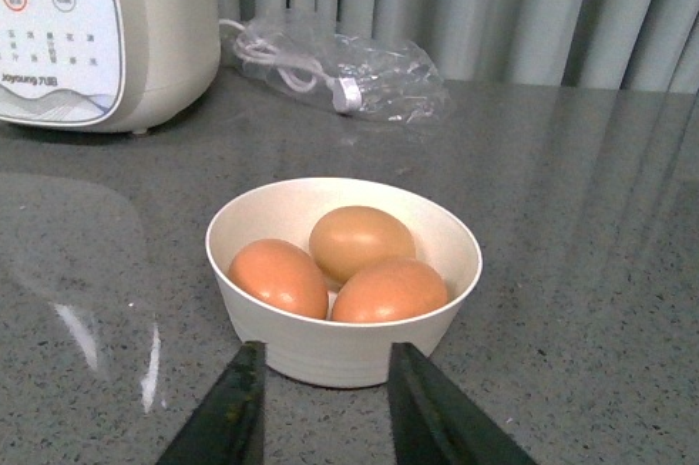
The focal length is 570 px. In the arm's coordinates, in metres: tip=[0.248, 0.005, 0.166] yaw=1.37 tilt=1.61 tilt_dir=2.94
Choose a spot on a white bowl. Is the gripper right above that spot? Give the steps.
White bowl: pixel (298, 351)
Where the gripper would land: below the image
Offset right in the image ≈ 0.002 m
Offset up in the image ≈ 0.096 m
Image right, in the arm's axes = (cos(yaw), sin(yaw)) = (cos(1.37), sin(1.37)) = (0.199, 0.980)
Image up, in the arm's axes = (-sin(yaw), cos(yaw)) = (-0.980, 0.199)
Move = offset right × image right + offset up × image up = 0.002 × (0.199, 0.980) + 0.096 × (-0.980, 0.199) = (-0.094, 0.021) m
Goal = tip + move = (0.248, 0.005) + (-0.094, 0.021) = (0.154, 0.026) m
Distance to move = √((-0.094)² + 0.021²) = 0.096 m
Lined up (within 0.02 m)? 0.096 ≥ 0.02, so no
